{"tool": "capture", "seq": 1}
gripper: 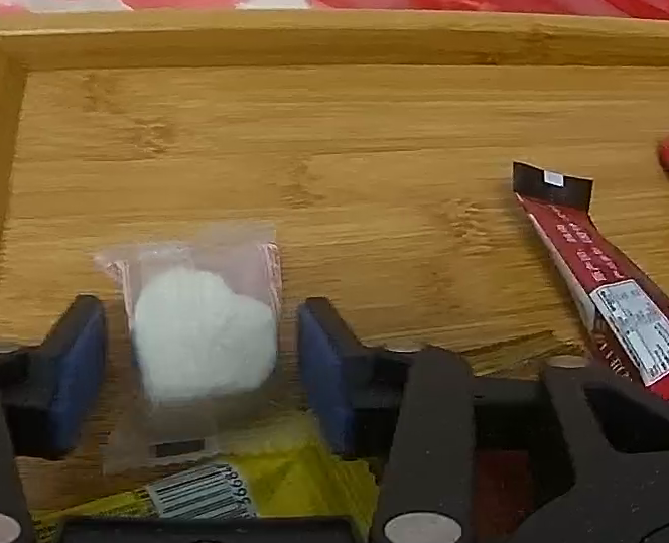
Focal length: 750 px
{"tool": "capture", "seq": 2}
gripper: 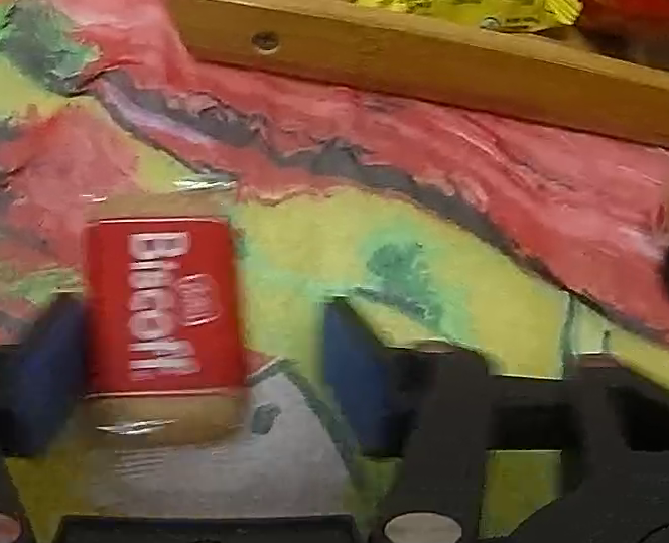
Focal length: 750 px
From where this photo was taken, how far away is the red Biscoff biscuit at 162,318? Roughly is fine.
6 inches

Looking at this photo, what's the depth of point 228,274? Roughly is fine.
7 inches

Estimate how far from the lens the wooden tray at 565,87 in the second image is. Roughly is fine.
9 inches

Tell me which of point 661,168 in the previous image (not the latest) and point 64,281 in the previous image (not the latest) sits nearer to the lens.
point 64,281 in the previous image (not the latest)

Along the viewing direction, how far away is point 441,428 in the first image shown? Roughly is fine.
3 inches

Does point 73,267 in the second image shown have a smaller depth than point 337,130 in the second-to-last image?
yes

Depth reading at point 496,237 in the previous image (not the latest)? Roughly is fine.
8 inches

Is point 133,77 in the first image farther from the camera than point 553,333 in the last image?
yes

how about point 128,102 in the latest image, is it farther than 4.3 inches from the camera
yes

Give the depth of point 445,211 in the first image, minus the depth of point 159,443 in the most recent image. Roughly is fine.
3 inches

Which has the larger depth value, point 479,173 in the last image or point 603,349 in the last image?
point 479,173 in the last image

